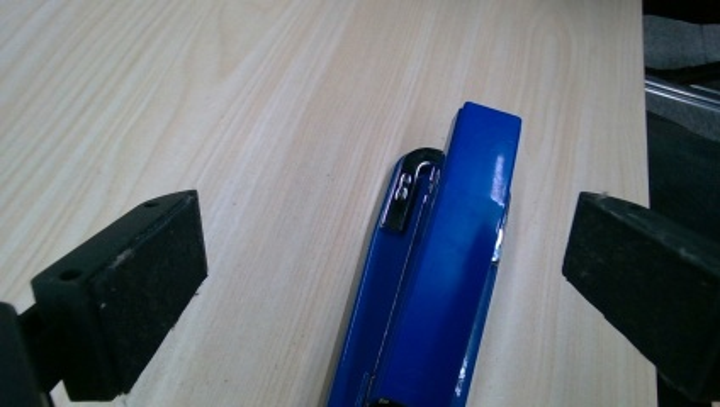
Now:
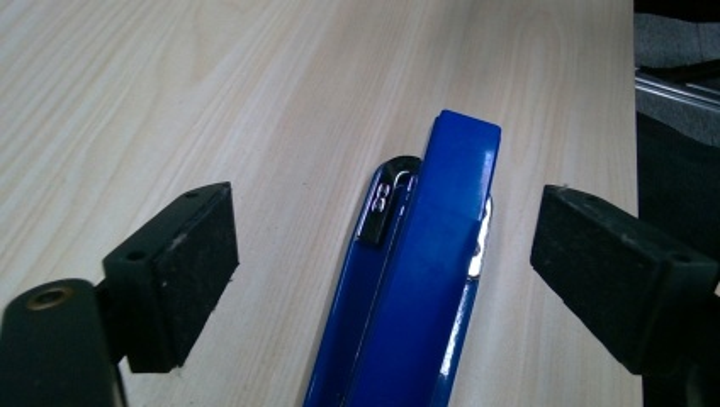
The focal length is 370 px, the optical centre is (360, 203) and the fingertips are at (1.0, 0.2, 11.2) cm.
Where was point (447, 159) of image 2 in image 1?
[471, 148]
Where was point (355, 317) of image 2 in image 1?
[382, 299]
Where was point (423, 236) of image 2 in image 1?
[449, 222]
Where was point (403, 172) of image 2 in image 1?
[424, 163]
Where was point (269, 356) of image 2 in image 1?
[298, 338]
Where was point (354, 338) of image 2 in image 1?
[382, 316]
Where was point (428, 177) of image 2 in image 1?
[453, 165]
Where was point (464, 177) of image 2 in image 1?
[487, 165]
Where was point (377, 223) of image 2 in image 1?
[401, 211]
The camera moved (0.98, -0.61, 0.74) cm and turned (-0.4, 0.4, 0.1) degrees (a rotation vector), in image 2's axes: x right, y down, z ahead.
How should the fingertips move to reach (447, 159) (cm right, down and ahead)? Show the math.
Match in image 1: (471, 148)
Lens distortion: small
With the camera's turn undone = (471, 148) rotated by (0.4, -0.4, -0.1) degrees = (468, 145)
Parallax in x = 468 - 447 = 21 px
Pixels from centre = 468 - 360 = 108 px
Depth = (focal length * move right - pixels from centre * move ahead) / parallax = (370 * 0.98 - 108 * 0.74) / 21 = (362.6 - 79.92) / 21 = 282.68 / 21 = 13.5 cm
Right of the camera = (x - centre x) * depth / focal length = (447 - 360) * 13.5 / 370 = 3.2 cm
Down from the camera = (y - centre y) * depth / focal length = (159 - 203) * 13.5 / 370 = -1.6 cm
Offset = (right, down, depth) - fingertips = (3.2, -1.6, 13.5) - (1.0, 0.2, 11.2) = (2.2, -1.8, 2.3) cm
If I closed now, would that point be between the fingertips? no
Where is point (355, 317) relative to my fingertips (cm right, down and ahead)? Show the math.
Match in image 1: (382, 299)
Lens distortion: small
With the camera's turn undone = (382, 299) rotated by (0.4, -0.4, -0.1) degrees = (380, 296)
Parallax in x = 380 - 355 = 25 px
Pixels from centre = 380 - 360 = 20 px
Depth = (focal length * move right - pixels from centre * move ahead) / parallax = (370 * 0.98 - 20 * 0.74) / 25 = (362.6 - 14.8) / 25 = 347.8 / 25 = 13.9 cm
Right of the camera = (x - centre x) * depth / focal length = (355 - 360) * 13.9 / 370 = -0.2 cm
Down from the camera = (y - centre y) * depth / focal length = (317 - 203) * 13.9 / 370 = 4.3 cm
Offset = (right, down, depth) - fingertips = (-0.2, 4.3, 13.9) - (1.0, 0.2, 11.2) = (-1.2, 4.1, 2.7) cm
If I closed now, would that point be between the fingertips? no
